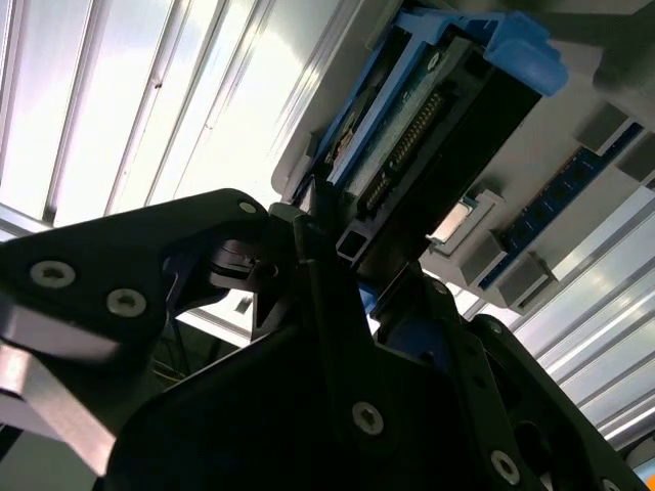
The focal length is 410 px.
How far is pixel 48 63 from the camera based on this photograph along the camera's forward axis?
0.797 feet

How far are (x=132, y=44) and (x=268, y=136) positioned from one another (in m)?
0.094

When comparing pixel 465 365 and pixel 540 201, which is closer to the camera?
pixel 465 365

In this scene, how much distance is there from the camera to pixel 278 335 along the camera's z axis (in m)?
0.085

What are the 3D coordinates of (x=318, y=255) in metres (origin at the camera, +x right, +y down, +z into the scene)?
(-0.002, 0.003, 0.107)

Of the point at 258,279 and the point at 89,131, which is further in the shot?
the point at 89,131

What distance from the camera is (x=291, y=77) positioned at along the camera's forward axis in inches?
9.50

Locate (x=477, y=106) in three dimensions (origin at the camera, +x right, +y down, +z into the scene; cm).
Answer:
(3.8, -3.4, 10.1)

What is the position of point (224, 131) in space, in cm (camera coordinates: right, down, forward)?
(-6.5, -7.1, 26.1)

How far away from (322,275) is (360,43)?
174 mm

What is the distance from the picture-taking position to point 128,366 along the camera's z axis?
68mm

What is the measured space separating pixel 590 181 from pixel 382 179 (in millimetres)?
178

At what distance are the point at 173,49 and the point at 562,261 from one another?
30.1cm

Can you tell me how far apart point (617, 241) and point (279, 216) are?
277 millimetres

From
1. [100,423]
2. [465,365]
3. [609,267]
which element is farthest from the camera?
[609,267]

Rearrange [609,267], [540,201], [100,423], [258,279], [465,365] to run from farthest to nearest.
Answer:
[609,267] > [540,201] > [258,279] > [465,365] > [100,423]

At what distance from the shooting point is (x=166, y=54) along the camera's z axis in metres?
0.238

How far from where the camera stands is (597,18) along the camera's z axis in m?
0.133

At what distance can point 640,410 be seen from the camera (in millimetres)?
380

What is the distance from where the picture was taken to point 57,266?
7.0 centimetres

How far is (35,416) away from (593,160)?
0.910 ft

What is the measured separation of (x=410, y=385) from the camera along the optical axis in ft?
0.283

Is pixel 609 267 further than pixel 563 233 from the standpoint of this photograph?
Yes
